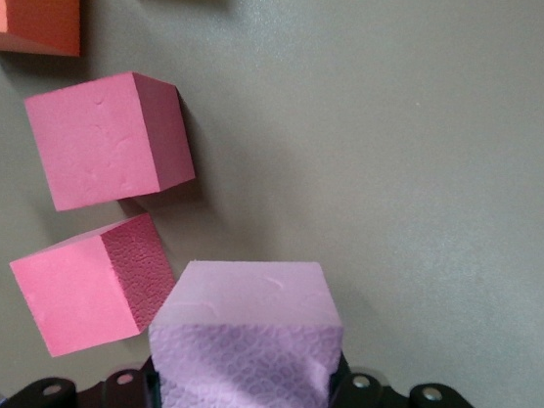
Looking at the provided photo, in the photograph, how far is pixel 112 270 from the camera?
204mm

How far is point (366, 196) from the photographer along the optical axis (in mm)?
239

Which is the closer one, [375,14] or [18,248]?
[375,14]

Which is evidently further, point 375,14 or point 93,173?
point 375,14

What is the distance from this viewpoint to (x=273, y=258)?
0.831 ft

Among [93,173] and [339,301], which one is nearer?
[93,173]

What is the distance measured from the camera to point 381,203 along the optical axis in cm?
23.8

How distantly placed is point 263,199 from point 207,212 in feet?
0.127

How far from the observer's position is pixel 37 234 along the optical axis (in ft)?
0.890

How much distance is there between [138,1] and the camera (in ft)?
0.770

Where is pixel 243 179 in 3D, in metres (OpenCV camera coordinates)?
(-0.019, -0.016, 0.246)

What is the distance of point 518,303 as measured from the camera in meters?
0.239

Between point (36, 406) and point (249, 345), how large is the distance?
0.192 feet

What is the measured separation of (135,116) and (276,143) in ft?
0.287

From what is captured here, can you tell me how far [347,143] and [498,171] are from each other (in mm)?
92

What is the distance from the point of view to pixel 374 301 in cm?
25.0

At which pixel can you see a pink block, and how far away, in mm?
(246,351), 116 mm

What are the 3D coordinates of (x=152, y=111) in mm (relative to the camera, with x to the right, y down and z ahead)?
(-62, -48, 199)
